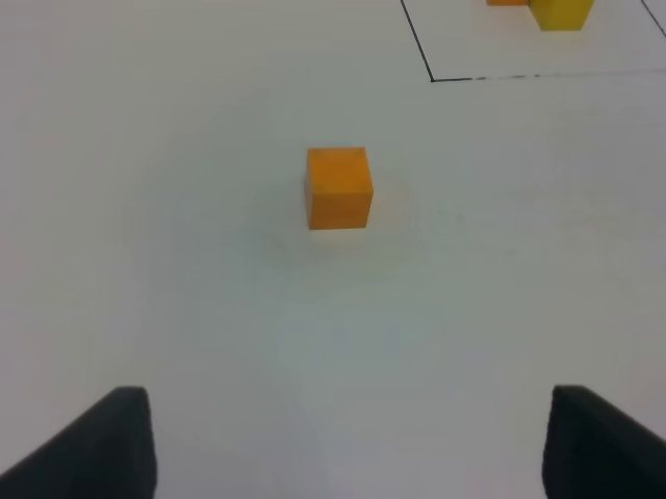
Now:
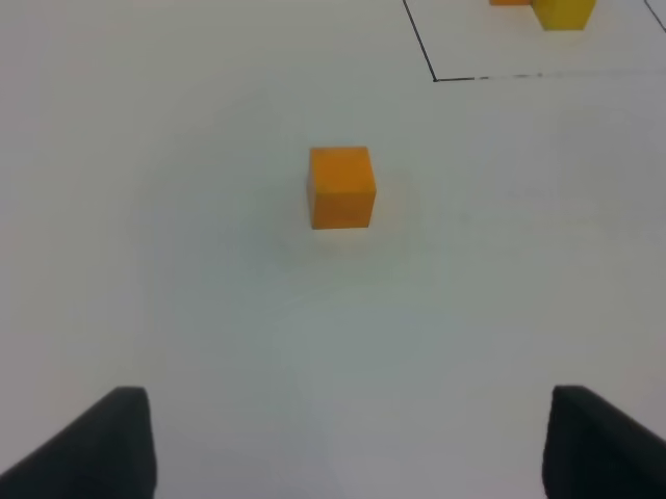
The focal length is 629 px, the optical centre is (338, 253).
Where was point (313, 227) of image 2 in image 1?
[310, 227]
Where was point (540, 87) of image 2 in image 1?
[538, 88]
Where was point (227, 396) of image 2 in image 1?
[224, 397]
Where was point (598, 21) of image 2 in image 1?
[596, 21]
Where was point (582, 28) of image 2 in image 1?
[579, 28]
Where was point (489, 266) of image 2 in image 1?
[487, 266]
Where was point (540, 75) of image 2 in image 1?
[538, 75]
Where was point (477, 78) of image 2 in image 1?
[474, 78]
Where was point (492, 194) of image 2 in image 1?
[490, 195]
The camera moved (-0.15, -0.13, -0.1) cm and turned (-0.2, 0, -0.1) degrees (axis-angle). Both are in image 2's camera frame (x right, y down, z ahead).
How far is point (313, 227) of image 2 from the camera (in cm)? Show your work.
Match in image 1: (310, 227)
Lens distortion: small
Corrected for the turn = (310, 227) rotated by (0.2, 0, 0.1) degrees = (310, 225)
Parallax in x = 310 − 313 = -3 px, too small to triangulate
Estimated depth ≈ 41.7 cm
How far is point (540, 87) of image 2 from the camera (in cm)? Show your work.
Match in image 1: (538, 88)
Lens distortion: small
Corrected for the turn = (538, 88) rotated by (0.2, 0, 0.1) degrees = (538, 86)
Parallax in x = 538 − 540 = -2 px, too small to triangulate
Estimated depth ≈ 52.1 cm
